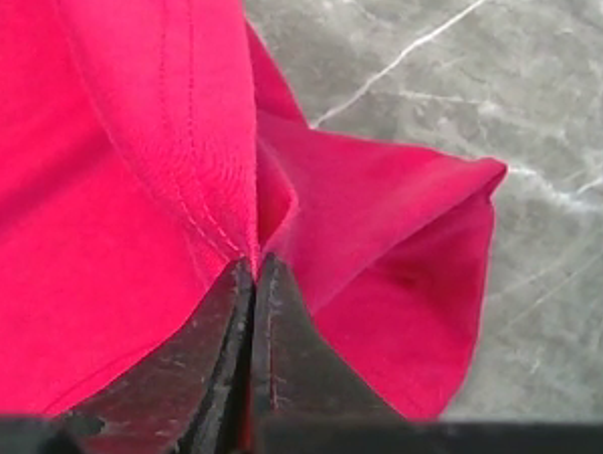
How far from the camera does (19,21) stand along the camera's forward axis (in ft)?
1.055

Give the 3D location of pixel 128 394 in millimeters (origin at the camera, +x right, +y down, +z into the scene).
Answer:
(-19, 18, 87)

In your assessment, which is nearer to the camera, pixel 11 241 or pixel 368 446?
pixel 368 446

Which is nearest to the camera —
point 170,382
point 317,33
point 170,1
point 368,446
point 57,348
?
point 368,446

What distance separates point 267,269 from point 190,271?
0.184m

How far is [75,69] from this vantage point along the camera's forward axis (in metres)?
0.323

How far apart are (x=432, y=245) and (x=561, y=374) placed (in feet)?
0.300

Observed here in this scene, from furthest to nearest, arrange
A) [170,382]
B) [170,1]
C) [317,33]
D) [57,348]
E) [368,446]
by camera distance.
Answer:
[317,33], [57,348], [170,1], [170,382], [368,446]

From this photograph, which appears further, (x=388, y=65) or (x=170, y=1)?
(x=388, y=65)

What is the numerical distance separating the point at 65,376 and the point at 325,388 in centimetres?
24.6

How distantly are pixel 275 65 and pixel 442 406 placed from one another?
0.521 feet

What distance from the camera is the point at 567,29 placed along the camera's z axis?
0.367m

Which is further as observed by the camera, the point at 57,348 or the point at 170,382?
the point at 57,348

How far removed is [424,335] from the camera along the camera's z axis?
0.329 meters

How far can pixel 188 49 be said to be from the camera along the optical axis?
0.199 m

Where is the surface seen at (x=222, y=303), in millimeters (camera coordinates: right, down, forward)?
(-12, 11, 121)

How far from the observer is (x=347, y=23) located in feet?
1.146

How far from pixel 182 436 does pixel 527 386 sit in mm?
300

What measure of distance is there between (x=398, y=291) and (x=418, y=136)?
71 mm

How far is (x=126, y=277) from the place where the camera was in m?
0.318

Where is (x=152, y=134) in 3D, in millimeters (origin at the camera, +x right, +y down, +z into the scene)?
(-37, -23, 193)

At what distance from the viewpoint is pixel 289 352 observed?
0.100 m

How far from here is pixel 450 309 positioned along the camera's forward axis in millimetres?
330
